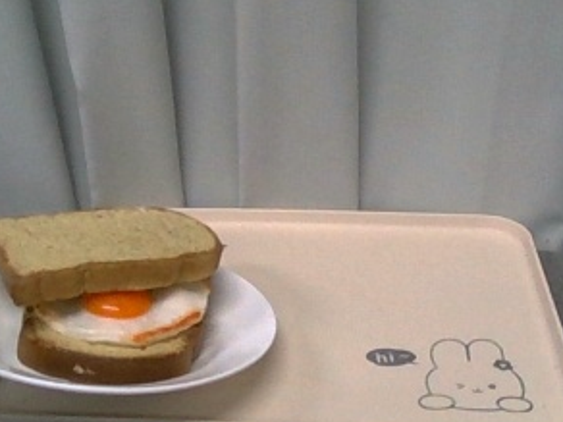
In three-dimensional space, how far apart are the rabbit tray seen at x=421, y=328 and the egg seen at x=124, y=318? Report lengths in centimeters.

20.4 cm.

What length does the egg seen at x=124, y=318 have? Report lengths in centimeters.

9.1 cm.

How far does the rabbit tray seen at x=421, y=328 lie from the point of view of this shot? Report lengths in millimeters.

534 mm.

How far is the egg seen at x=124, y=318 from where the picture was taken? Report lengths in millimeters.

457 mm.

